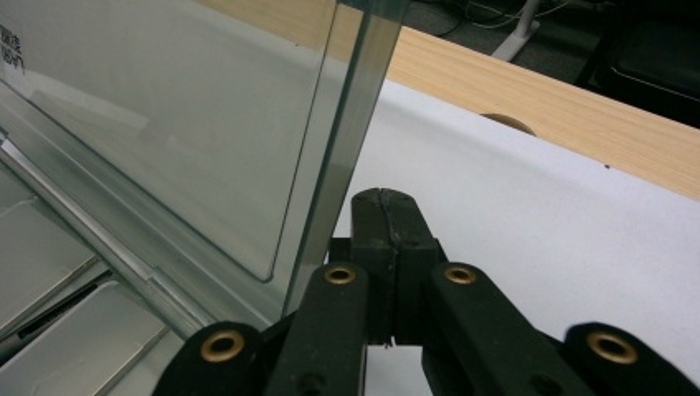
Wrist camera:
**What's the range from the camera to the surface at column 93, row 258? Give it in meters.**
0.149 m.

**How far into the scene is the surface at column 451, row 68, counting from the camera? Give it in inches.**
10.7 in.

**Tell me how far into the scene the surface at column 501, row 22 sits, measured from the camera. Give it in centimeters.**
149.8 cm.

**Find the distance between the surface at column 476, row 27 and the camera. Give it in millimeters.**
1478 mm.

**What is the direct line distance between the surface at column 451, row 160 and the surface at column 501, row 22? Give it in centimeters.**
160.7 cm.

